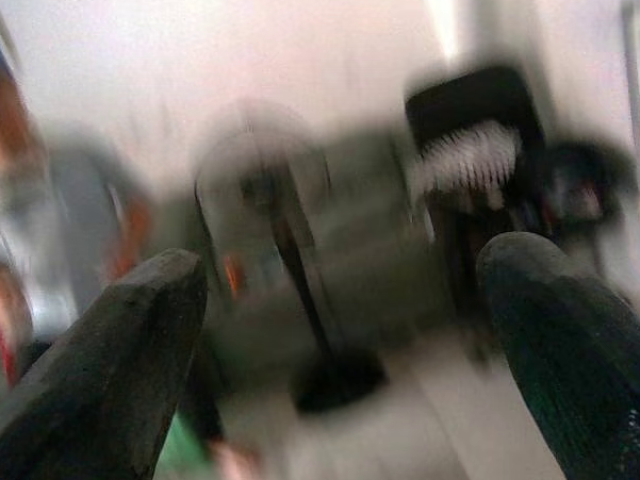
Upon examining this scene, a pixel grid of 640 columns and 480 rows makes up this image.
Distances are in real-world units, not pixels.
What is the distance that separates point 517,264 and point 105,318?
7.5cm

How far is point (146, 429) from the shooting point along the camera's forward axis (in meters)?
0.071

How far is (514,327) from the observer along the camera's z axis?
0.084 metres

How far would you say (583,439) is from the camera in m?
0.069

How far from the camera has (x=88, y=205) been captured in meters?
0.993

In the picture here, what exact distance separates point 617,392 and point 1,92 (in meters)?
1.189

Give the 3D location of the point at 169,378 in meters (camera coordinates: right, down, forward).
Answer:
(-0.027, 0.025, 0.078)

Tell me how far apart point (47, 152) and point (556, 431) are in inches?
44.53

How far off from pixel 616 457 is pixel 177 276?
3.07 inches

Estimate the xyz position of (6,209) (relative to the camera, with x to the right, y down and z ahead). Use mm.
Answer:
(-690, -68, 948)

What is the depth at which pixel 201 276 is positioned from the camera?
0.096m

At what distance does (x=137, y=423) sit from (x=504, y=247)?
3.10 inches

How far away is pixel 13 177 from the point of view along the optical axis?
93.9cm

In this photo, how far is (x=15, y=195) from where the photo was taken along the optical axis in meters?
0.947

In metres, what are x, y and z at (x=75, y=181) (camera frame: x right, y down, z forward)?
(-0.561, -0.134, 0.983)

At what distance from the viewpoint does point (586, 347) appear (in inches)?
2.56

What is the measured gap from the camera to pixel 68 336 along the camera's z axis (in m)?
0.066
